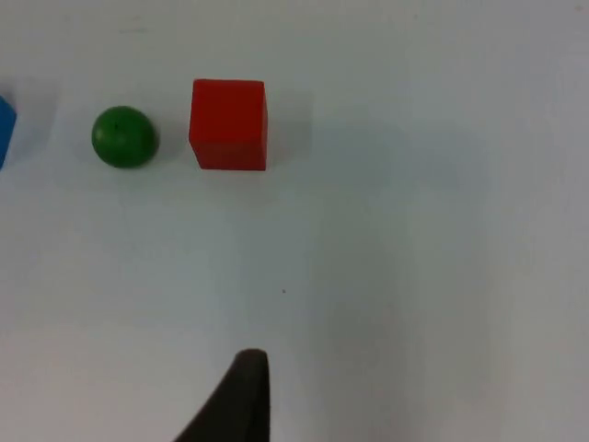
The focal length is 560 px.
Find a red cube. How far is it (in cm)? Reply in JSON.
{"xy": [227, 137], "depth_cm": 36.7}
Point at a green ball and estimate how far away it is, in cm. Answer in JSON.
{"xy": [123, 133], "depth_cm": 38.8}
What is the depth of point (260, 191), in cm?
41.2
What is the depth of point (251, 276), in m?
0.391
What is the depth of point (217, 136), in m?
0.368
